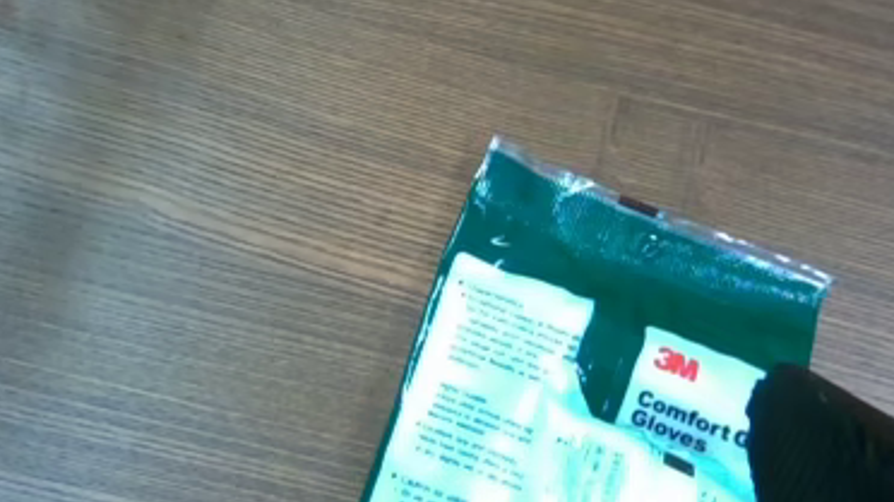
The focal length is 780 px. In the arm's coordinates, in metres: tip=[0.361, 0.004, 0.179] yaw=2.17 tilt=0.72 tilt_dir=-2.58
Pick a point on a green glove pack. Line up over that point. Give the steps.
Green glove pack: pixel (609, 325)
Spot straight below the gripper: (333, 369)
Error right in the image ≈ 0.096 m
Error up in the image ≈ 0.015 m
Image right, in the arm's axes = (cos(yaw), sin(yaw)) = (cos(2.17), sin(2.17)) = (-0.564, 0.826)
Image up, in the arm's axes = (-sin(yaw), cos(yaw)) = (-0.826, -0.564)
Move = error right × image right + error up × image up = 0.096 × (-0.564, 0.826) + 0.015 × (-0.826, -0.564) = (-0.067, 0.071) m
Target = tip + move = (0.361, 0.004) + (-0.067, 0.071) = (0.294, 0.075) m
Length of the move = √((-0.067)² + 0.071²) = 0.098 m
Already lined up (within 0.02 m)? 0.098 ≥ 0.02, so no
